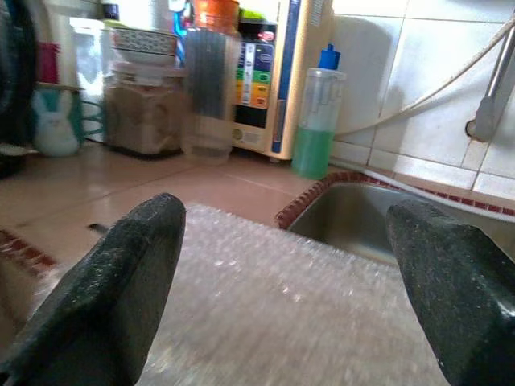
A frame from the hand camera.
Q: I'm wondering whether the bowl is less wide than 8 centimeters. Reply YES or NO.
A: YES
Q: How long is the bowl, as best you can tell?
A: around 9.5 centimeters
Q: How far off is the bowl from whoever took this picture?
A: around 48.7 centimeters
